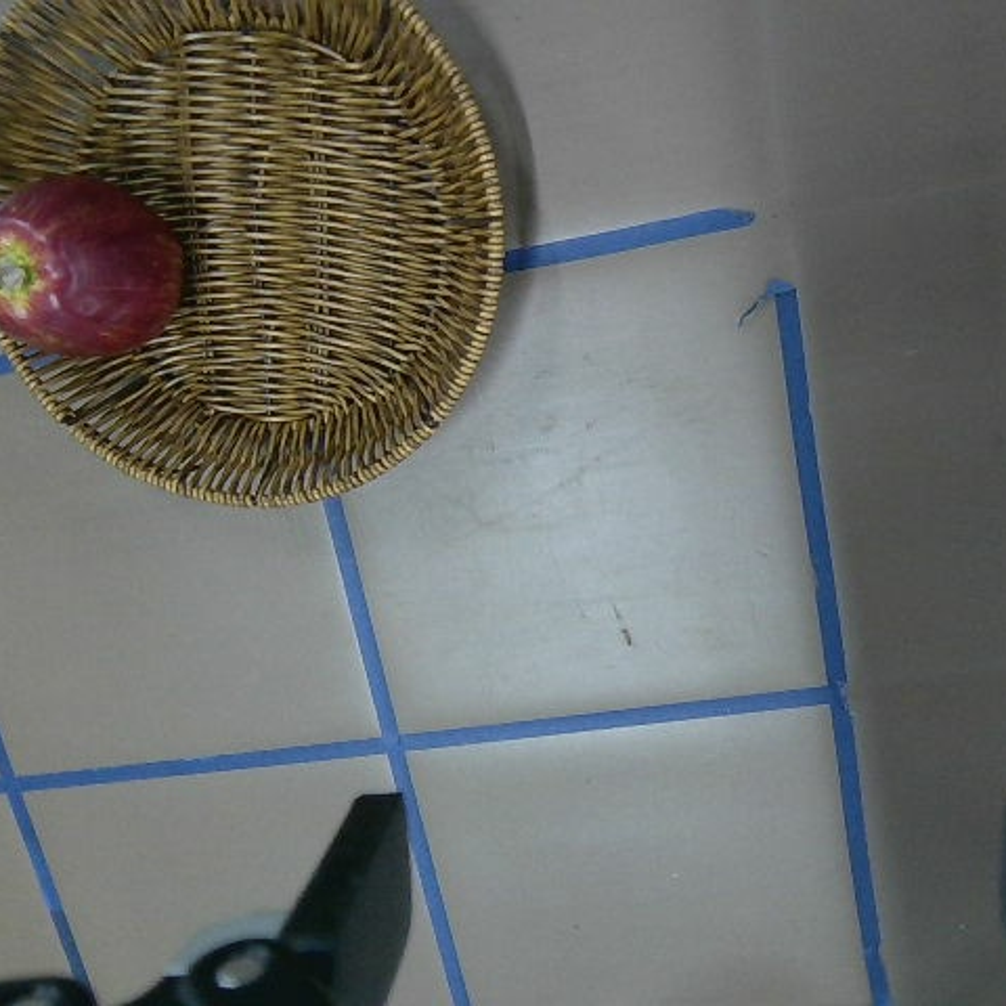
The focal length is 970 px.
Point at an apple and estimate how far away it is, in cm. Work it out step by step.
Location: (76, 267)
Edges: (38, 346), (118, 186)
Size in the image = √((118 − 38)² + (346 − 186)²) = 179 px
Physical size ≈ 8.0 cm
Depth = focal length × physical size / size in the image = 970 × 8.0 / 179 = 43.4 cm
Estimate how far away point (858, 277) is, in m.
0.443
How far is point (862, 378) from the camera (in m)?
0.454
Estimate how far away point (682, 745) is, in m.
0.515
